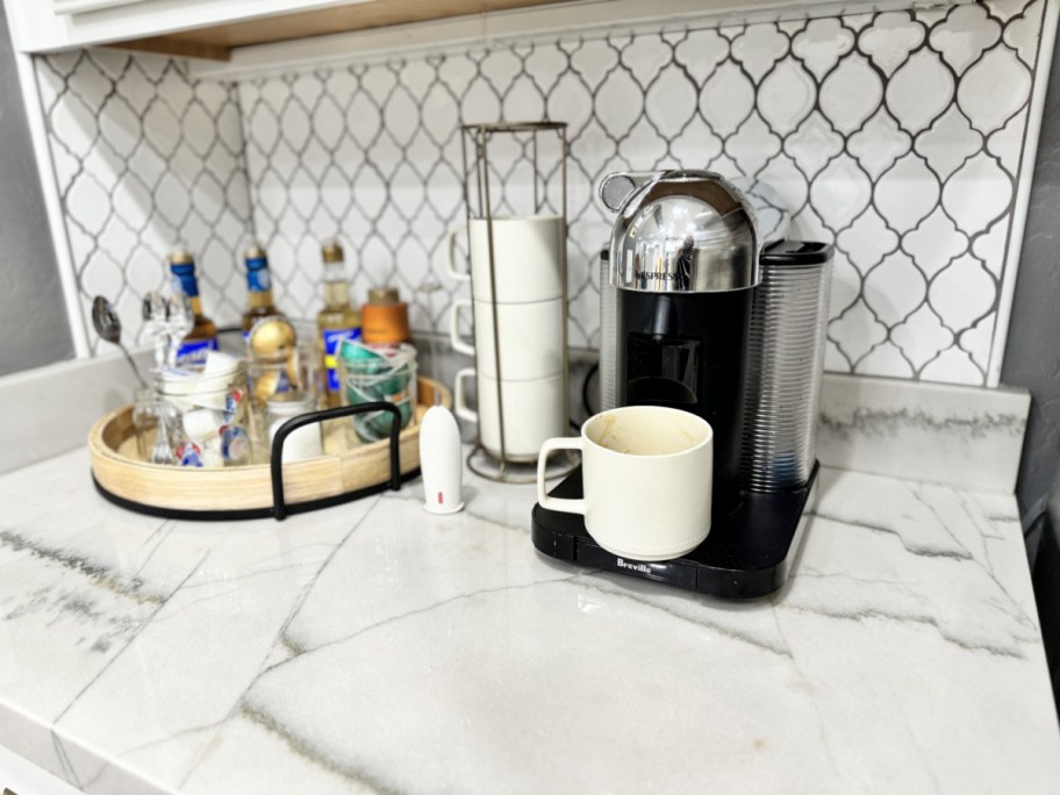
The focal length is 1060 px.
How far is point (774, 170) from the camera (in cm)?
93.2
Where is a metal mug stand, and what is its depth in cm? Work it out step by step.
Location: (485, 205)
Opposite edges: (506, 124), (520, 480)
Size in pixels = √((520 - 506)² + (480 - 124)²) = 356 px
Real size ≈ 32.9 cm
Distance from the camera = focal length · real size / size in pixels = 1060 · 32.9 / 356 = 98.0 cm
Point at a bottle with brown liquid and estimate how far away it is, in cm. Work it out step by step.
Location: (335, 315)
Opposite edges: (334, 405), (336, 242)
Size in pixels = √((336 - 334)² + (405 - 242)²) = 163 px
Real size ≈ 16.8 cm
Distance from the camera = focal length · real size / size in pixels = 1060 · 16.8 / 163 = 109.3 cm
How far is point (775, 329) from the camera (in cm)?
83.1
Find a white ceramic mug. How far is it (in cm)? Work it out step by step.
Location: (639, 480)
Opposite edges: (546, 441), (709, 510)
Size in pixels = √((709 - 546)² + (510 - 441)²) = 177 px
Real size ≈ 12.6 cm
Distance from the camera = focal length · real size / size in pixels = 1060 · 12.6 / 177 = 75.5 cm
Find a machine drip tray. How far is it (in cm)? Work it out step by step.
Location: (708, 566)
Opposite edges: (534, 543), (799, 543)
Size in pixels = 799 - 534 = 265 px
Real size ≈ 19.5 cm
Distance from the camera = focal length · real size / size in pixels = 1060 · 19.5 / 265 = 78.0 cm
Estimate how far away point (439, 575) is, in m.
0.802
